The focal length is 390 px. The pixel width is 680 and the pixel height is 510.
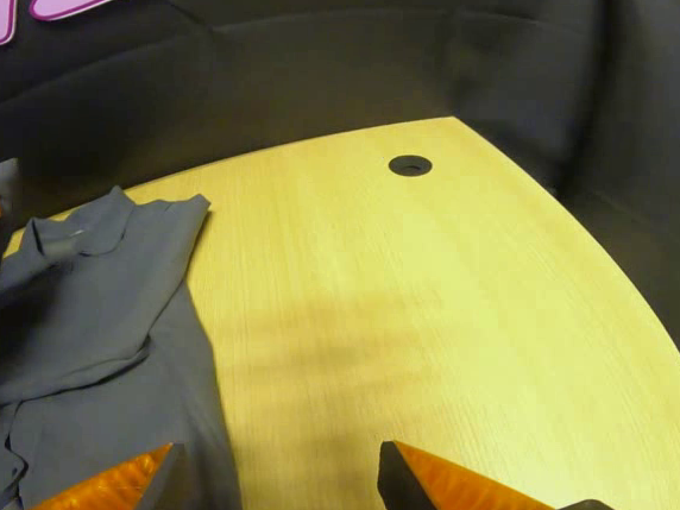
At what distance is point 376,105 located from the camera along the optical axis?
1.738 feet

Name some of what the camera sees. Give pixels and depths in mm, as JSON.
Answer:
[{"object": "wooden table", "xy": [461, 327], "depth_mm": 274}, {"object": "grey garment", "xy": [104, 327], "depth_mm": 296}]

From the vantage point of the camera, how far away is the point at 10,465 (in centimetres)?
18.1

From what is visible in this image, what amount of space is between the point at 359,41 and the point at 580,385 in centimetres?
48.3

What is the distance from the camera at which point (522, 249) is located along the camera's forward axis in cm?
33.1

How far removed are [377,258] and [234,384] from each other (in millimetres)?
173

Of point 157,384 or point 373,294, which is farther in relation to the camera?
point 373,294

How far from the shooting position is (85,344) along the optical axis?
0.280 meters

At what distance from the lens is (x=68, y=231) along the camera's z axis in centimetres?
45.4

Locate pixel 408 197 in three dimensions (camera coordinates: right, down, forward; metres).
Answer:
(0.076, -0.071, 0.411)

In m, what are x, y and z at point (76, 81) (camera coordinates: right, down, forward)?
(-0.298, -0.252, 0.337)

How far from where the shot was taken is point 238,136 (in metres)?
0.510

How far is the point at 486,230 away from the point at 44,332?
0.467 metres

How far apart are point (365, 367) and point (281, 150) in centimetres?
40.3

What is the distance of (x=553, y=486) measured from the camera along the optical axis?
16.9 centimetres

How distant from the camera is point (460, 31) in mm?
445

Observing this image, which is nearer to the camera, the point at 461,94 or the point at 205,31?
the point at 205,31
